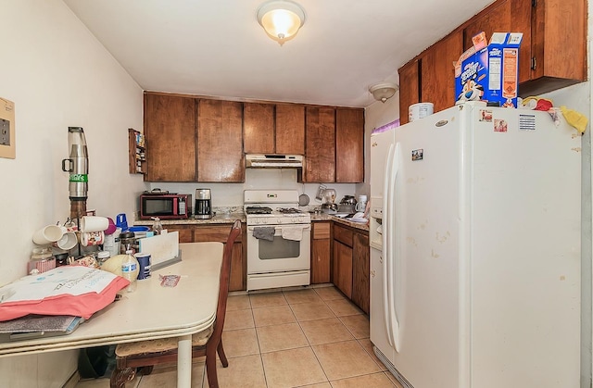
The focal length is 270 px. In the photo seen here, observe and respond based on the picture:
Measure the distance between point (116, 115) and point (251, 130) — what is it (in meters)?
1.48

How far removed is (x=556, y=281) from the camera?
52.9 inches

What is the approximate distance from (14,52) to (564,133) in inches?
105

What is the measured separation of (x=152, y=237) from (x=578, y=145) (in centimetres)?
225

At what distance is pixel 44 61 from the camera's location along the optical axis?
1451 millimetres

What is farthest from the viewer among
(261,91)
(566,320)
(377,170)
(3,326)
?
(261,91)

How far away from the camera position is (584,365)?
4.63ft

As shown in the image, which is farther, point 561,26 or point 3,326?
point 561,26

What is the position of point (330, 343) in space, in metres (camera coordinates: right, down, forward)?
(0.28, 1.22, 2.22)

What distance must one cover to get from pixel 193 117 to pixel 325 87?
1634 millimetres

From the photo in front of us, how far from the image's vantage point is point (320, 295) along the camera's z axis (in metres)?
3.20

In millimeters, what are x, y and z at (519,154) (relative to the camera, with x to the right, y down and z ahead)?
(1059, -189, 1285)

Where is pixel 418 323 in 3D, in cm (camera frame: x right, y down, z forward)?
(67, 72, 150)

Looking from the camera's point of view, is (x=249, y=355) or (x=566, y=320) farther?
(x=249, y=355)

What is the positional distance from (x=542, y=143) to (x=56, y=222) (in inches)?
103

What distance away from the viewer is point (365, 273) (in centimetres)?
259

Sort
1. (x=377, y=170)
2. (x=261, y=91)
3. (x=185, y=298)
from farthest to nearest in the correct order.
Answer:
1. (x=261, y=91)
2. (x=377, y=170)
3. (x=185, y=298)

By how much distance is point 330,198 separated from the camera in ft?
12.9

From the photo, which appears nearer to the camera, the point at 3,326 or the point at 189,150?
the point at 3,326

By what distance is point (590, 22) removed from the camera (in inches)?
54.7

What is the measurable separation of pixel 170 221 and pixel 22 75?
6.13ft

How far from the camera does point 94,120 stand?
6.57ft

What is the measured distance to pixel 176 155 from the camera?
327 cm
